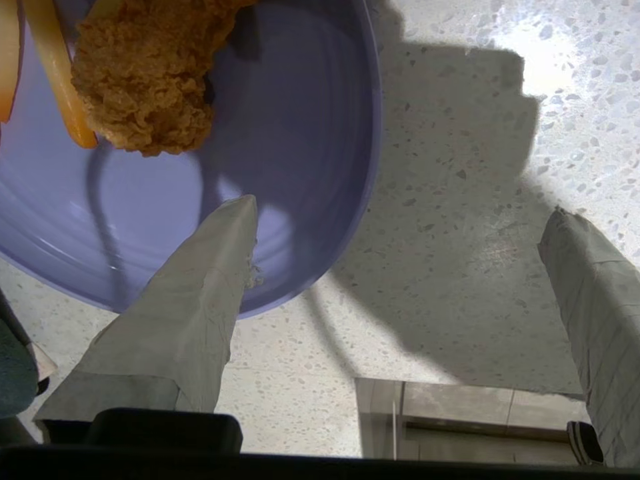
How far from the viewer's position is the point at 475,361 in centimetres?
21.9

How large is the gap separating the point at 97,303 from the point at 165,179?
6.9 centimetres

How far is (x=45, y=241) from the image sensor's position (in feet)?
0.68

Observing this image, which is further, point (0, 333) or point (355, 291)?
point (0, 333)

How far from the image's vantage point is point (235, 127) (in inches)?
6.89

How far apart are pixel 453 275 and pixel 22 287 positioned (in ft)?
0.80

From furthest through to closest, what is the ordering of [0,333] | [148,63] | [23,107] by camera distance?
[0,333] → [23,107] → [148,63]

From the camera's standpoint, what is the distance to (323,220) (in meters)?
0.18

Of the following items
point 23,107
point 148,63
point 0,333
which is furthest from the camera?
point 0,333

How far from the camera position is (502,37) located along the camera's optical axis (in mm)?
138

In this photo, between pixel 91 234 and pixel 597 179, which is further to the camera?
pixel 91 234

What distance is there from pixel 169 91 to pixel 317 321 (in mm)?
130

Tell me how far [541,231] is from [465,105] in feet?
0.21

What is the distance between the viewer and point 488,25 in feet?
0.45

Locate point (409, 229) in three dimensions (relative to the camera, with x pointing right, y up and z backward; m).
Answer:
(0.039, 0.005, -0.186)

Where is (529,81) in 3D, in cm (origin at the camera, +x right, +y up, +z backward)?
(7.2, 5.5, -14.3)

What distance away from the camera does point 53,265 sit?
20.8cm

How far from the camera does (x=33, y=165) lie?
200mm

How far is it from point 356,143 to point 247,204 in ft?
0.17

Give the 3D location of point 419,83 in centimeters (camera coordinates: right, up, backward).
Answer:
(3.6, 5.6, -15.2)

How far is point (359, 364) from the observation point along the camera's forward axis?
23.7cm

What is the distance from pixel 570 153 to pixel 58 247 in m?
0.22
